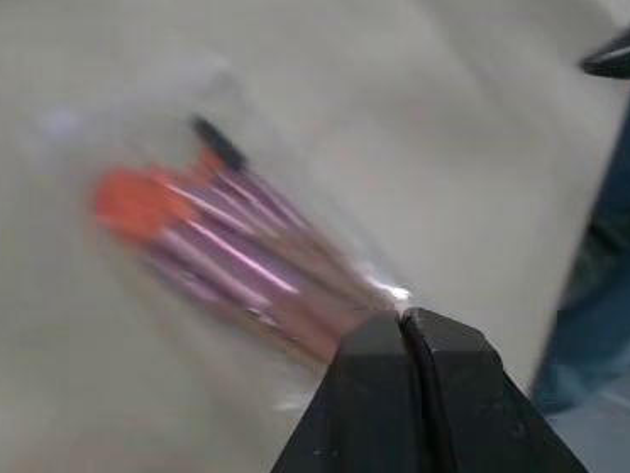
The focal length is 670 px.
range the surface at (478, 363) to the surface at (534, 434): 1 centimetre
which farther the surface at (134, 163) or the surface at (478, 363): the surface at (134, 163)
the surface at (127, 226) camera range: 21 centimetres
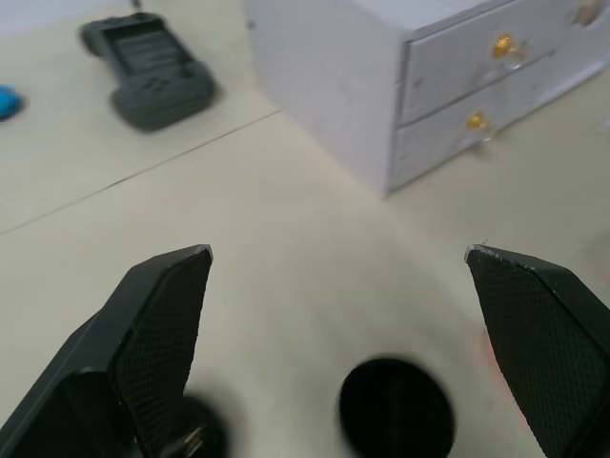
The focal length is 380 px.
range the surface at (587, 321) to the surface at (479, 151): 28 centimetres
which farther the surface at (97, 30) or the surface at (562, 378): the surface at (97, 30)
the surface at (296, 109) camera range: 32 centimetres
